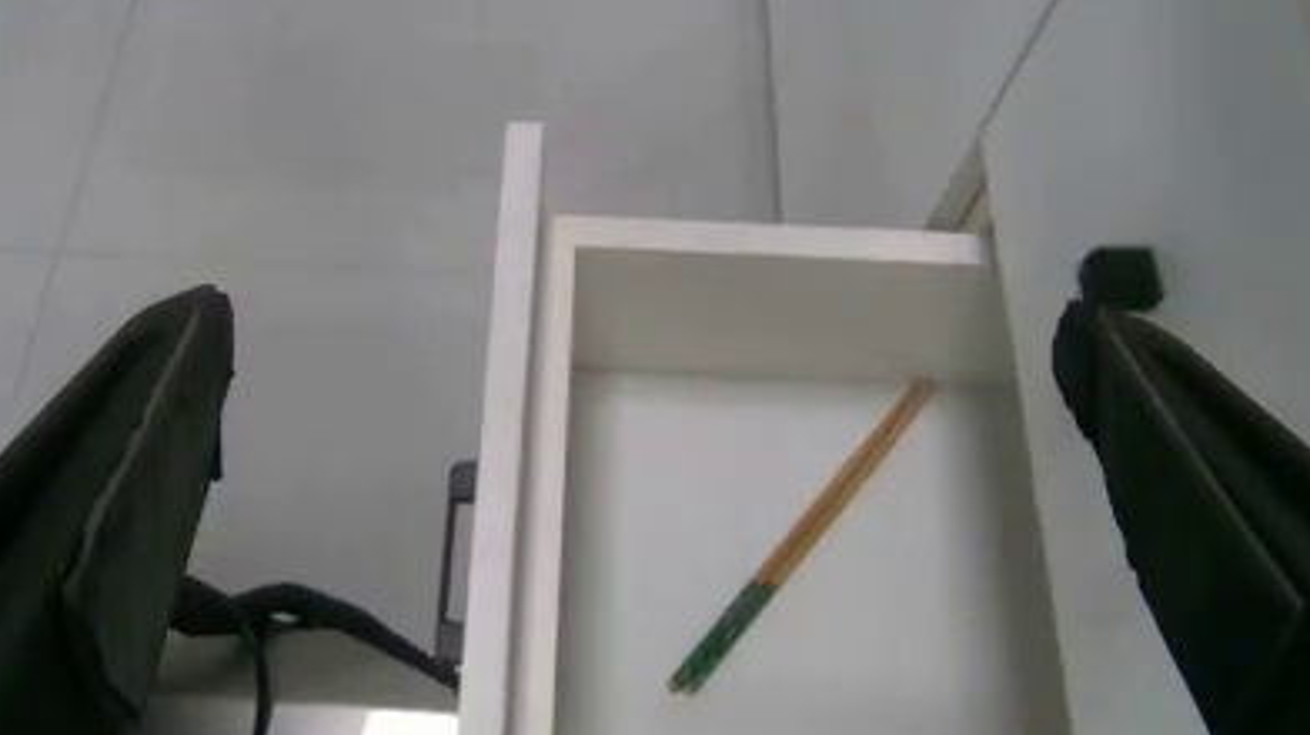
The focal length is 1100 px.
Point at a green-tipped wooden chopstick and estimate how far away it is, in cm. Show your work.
Location: (803, 536)
Edge pixels: (675, 694), (930, 380)
Size in the image = sqrt((930 - 675)^2 + (694 - 380)^2) = 405 px
True size: about 23.5 cm
Depth = focal length * true size / size in the image = 1100 * 23.5 / 405 = 63.8 cm
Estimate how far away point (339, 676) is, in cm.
74.3
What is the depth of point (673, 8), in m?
1.295
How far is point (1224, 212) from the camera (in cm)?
32.1
